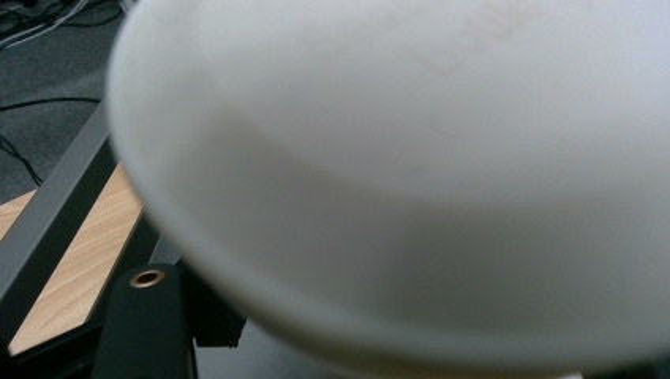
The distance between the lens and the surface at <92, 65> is 144 centimeters.
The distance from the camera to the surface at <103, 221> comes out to 31 centimeters.
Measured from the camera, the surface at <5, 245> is 17 centimeters away.
